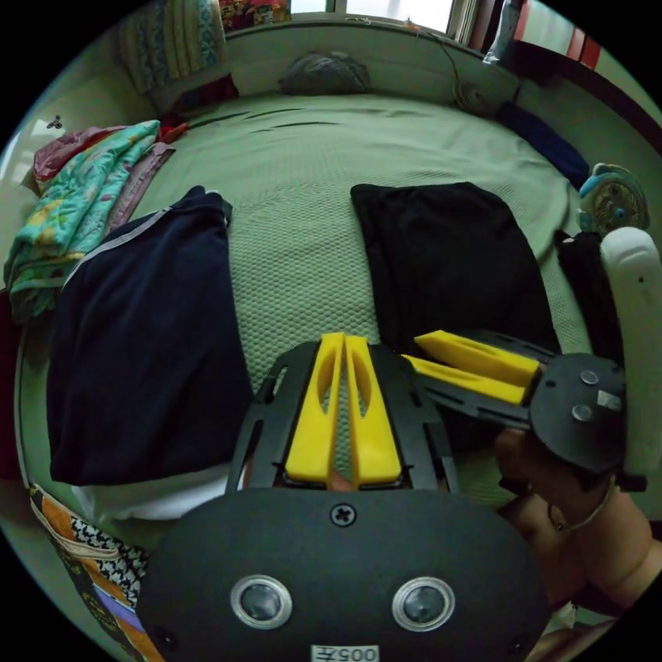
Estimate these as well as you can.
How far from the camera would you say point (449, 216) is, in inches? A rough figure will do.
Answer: The camera is 11 in from point (449, 216).
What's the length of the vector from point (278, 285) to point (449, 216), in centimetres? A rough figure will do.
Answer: Straight line: 28 cm.
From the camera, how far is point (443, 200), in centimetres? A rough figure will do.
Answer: Approximately 29 cm.
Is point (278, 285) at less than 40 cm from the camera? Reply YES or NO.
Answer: YES
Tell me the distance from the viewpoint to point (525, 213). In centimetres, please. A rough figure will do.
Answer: Approximately 32 cm.
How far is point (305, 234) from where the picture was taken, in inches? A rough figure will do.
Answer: 11 in.
